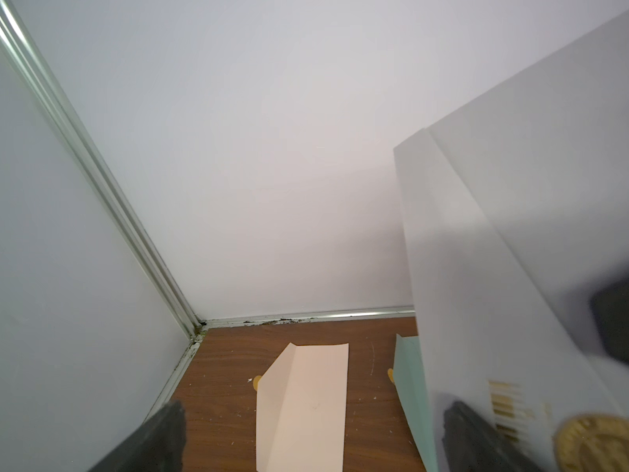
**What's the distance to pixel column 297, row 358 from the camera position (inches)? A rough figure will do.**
roughly 20 in

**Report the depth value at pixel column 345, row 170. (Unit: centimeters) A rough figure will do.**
roughly 44 cm

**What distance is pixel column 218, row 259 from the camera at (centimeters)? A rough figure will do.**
roughly 57 cm

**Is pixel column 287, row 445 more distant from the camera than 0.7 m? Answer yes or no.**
no

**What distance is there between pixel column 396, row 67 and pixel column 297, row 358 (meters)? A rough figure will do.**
roughly 0.47 m

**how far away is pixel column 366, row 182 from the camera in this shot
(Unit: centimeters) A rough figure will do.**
roughly 44 cm

